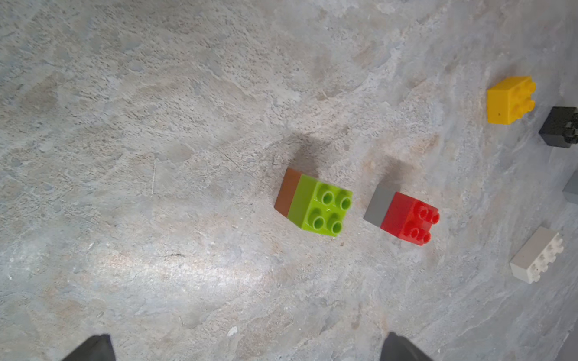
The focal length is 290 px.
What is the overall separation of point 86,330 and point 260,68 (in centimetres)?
19.1

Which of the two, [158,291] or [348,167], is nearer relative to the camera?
[158,291]

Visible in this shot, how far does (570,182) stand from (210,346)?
0.493 meters

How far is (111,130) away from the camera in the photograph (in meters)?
0.148

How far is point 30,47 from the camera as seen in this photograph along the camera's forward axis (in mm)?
122

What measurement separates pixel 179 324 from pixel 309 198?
0.126 m

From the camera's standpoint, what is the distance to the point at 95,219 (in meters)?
0.154

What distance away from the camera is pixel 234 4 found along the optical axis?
16.5cm

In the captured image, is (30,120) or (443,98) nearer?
(30,120)

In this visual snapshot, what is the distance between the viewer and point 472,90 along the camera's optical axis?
292 mm

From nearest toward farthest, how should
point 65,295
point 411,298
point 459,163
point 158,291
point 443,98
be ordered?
1. point 65,295
2. point 158,291
3. point 443,98
4. point 459,163
5. point 411,298

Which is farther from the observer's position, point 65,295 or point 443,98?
point 443,98

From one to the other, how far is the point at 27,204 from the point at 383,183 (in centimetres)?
25.5

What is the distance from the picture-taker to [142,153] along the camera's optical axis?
0.522 ft

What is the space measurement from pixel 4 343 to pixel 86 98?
14.1 cm

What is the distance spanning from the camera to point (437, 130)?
283mm

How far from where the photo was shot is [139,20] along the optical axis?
0.142 m

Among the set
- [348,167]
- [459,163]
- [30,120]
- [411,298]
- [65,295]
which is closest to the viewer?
[30,120]

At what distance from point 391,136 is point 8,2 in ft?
0.839

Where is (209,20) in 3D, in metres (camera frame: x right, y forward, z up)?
(-0.046, 0.160, 0.085)

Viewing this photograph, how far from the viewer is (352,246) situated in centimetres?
26.7

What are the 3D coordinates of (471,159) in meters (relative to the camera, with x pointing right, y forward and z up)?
(0.179, 0.320, 0.019)

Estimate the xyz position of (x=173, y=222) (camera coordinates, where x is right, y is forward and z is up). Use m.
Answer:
(-0.075, 0.179, -0.025)
